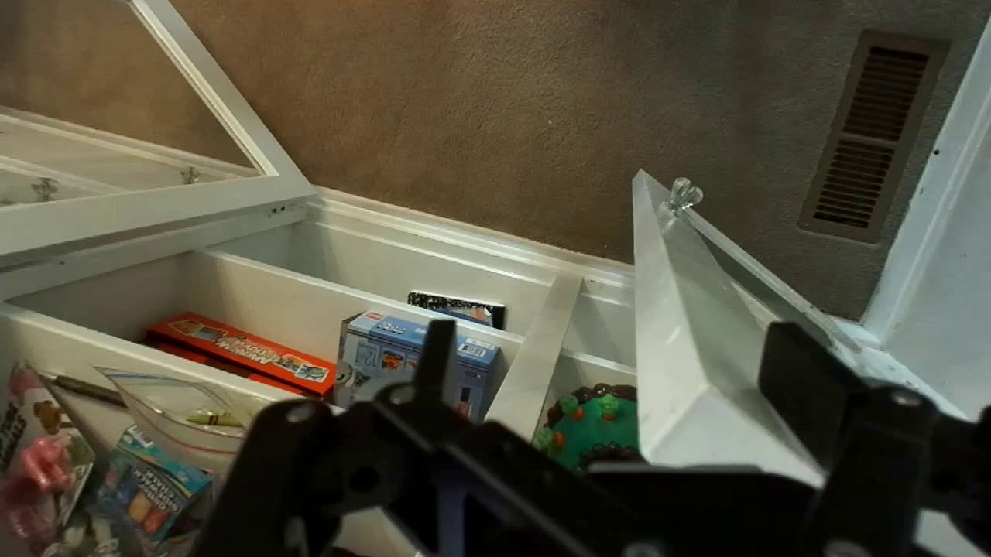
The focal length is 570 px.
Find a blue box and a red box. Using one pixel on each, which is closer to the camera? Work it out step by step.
Blue box: at (380, 346), depth ≈ 72.6 cm
Red box: at (214, 339), depth ≈ 80.1 cm
Comparison: 72.6 < 80.1
Closer: blue box
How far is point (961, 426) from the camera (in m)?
0.114
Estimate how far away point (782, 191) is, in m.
1.023
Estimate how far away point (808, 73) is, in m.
0.968
